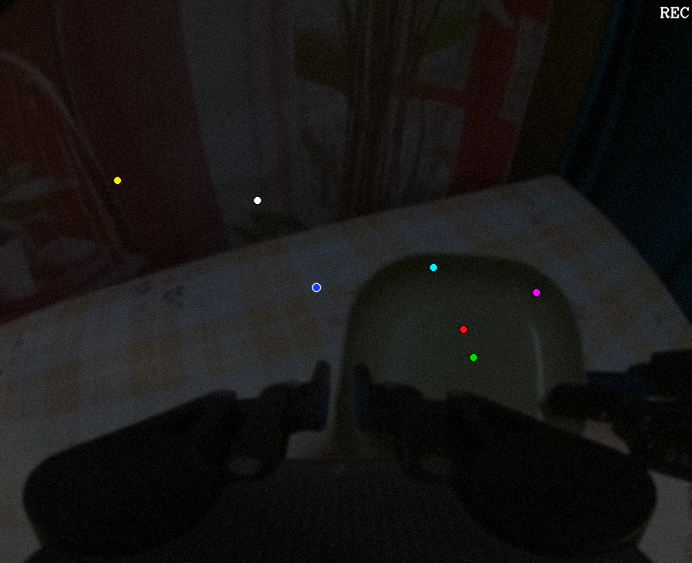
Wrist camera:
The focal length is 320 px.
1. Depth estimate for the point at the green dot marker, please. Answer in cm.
18.2
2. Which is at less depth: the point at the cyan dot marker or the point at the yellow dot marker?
point at the cyan dot marker
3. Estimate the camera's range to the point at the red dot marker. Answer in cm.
19.0
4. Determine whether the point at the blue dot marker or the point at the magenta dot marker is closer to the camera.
point at the magenta dot marker
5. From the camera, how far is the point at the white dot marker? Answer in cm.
32.7
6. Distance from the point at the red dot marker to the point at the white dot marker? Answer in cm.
24.6
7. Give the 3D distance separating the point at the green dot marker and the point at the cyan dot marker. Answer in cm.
6.1
